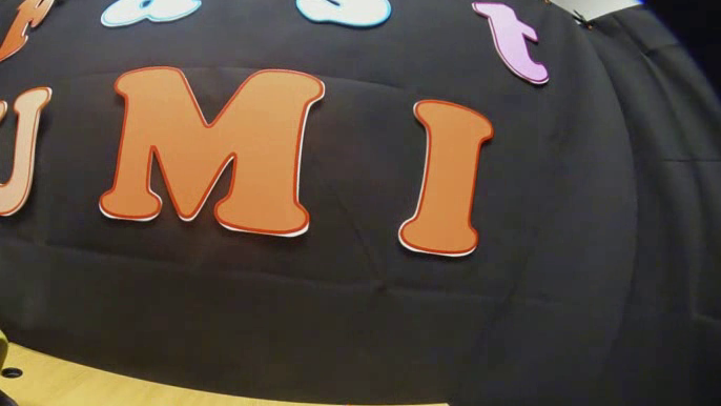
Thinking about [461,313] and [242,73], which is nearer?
[242,73]

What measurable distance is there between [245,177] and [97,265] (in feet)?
1.053

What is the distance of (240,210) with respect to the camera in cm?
48.6

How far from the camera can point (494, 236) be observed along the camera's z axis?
582 mm

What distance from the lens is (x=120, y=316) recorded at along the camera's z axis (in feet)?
1.488

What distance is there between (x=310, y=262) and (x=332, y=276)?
0.044 metres

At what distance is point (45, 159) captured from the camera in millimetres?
410

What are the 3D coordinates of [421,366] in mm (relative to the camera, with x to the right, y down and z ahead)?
(139, 340, 575)

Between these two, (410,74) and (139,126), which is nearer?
(139,126)

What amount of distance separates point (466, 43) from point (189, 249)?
2.200 ft

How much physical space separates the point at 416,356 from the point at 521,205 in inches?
14.72

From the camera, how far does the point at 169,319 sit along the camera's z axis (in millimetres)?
474

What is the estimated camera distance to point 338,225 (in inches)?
20.51

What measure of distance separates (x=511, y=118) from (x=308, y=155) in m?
0.401

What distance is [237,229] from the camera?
486 mm

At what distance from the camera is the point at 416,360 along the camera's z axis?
571 mm

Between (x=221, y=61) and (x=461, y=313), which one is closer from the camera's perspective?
(x=221, y=61)

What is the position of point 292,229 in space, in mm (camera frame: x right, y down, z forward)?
(-102, 46, 503)

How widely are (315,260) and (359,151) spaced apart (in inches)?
8.03

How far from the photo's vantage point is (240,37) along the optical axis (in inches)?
19.27

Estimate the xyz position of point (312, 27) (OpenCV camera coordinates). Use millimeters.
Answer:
(-52, -350, 514)
